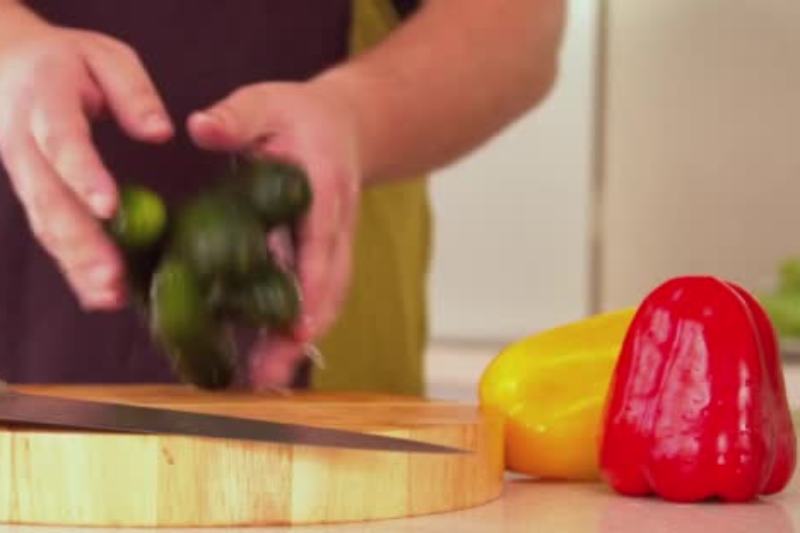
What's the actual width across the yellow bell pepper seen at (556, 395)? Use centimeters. 7.8
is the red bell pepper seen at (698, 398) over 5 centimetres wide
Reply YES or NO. YES
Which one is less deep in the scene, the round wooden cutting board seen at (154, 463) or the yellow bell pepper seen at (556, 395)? round wooden cutting board
